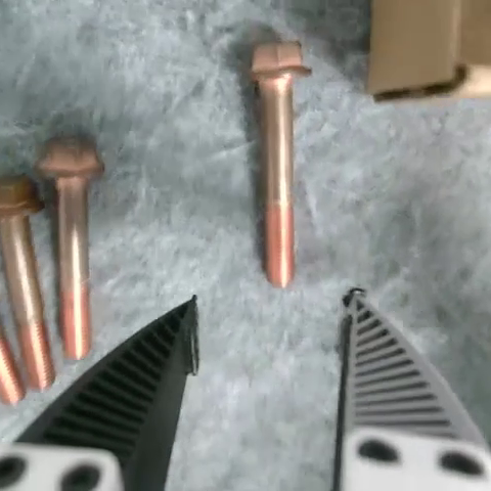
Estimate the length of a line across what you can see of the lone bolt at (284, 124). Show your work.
Real span: about 6.7 cm
Opposite edges: (278, 42), (294, 260)
Span in pixels = sqrt((294 - 278)^2 + (260 - 42)^2) = 219 px
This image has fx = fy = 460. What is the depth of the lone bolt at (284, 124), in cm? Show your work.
Depth = focal length * real span / span in pixels = 460 * 6.7 / 219 = 14.1 cm
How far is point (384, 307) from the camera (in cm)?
16.1
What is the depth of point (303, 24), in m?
0.138
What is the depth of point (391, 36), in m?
0.123
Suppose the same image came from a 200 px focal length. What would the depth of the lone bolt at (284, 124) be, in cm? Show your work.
Depth = focal length * real span / span in pixels = 200 * 6.7 / 219 = 6.1 cm
